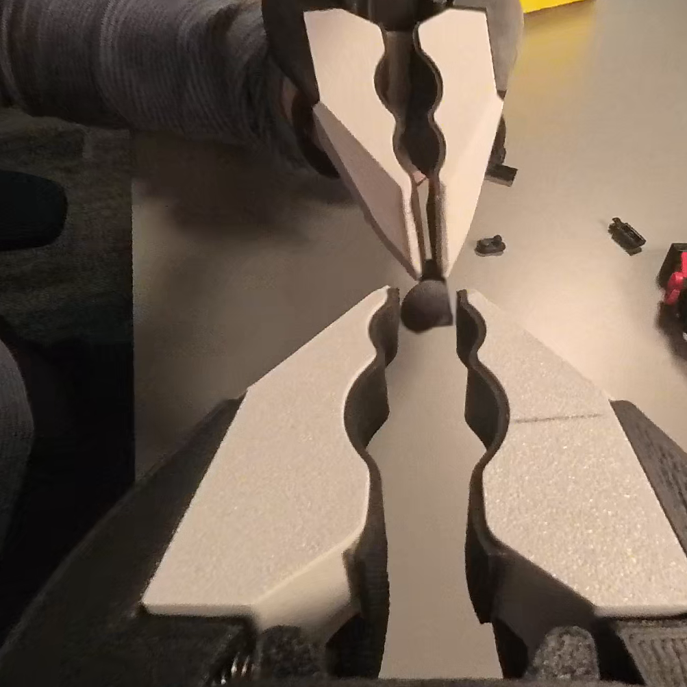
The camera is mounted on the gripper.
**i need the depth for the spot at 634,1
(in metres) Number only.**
0.473

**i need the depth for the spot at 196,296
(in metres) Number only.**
0.269

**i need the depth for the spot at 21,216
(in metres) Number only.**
0.434

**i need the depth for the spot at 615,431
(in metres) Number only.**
0.083

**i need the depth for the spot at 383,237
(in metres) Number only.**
0.166

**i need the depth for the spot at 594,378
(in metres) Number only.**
0.227

